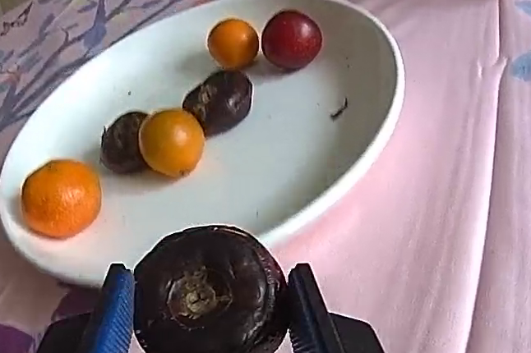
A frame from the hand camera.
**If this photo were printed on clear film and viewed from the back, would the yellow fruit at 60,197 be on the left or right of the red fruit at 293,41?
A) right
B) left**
A)

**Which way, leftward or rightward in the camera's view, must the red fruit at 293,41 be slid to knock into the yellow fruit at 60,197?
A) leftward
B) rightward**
A)

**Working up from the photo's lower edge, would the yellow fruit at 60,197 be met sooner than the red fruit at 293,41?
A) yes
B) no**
A)

